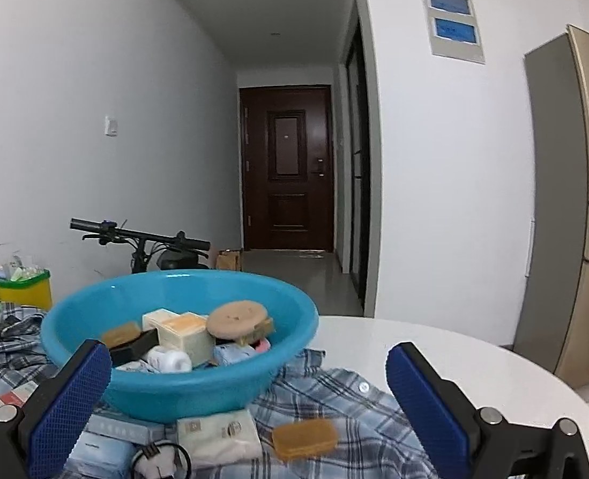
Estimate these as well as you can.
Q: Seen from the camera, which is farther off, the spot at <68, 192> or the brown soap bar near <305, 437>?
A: spot at <68, 192>
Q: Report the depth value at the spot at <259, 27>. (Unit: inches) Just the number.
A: 105.2
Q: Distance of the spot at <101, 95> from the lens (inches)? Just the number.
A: 47.2
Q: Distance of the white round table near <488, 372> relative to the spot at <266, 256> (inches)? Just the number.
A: 148.4
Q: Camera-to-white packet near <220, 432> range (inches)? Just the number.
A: 10.2
